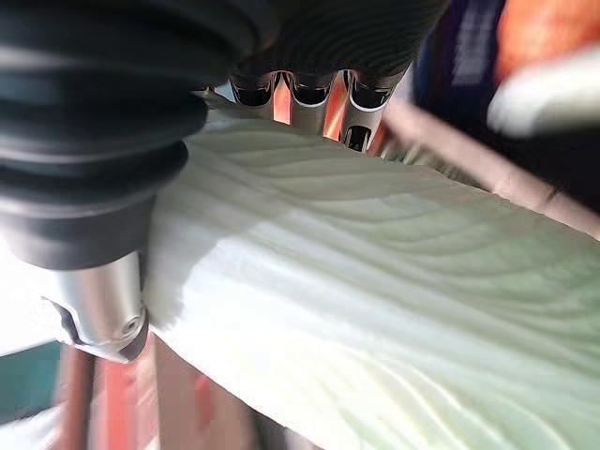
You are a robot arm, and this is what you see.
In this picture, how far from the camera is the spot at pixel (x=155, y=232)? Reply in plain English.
It's about 3.5 inches away.
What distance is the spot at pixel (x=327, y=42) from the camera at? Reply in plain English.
It's roughly 2.8 inches from the lens.
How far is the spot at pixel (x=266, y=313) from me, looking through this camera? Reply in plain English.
Its depth is about 3.4 inches.
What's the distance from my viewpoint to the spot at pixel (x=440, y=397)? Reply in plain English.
Around 3.0 inches.
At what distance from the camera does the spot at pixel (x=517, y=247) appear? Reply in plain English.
Estimated at 3.3 inches.
